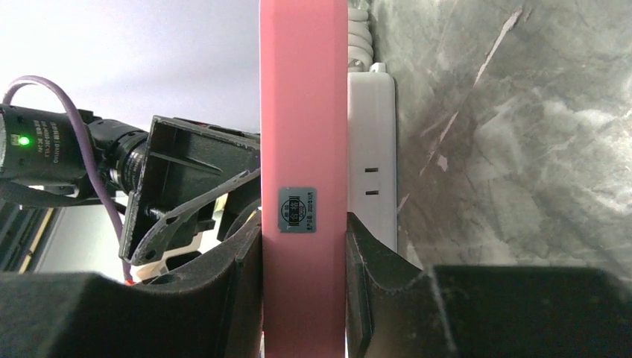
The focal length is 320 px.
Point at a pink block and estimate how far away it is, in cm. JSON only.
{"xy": [303, 25], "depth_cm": 10.6}
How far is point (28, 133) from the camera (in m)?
0.217
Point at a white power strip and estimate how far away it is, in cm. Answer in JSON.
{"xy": [370, 85], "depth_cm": 18.0}
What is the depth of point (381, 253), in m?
0.093
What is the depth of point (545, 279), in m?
0.033
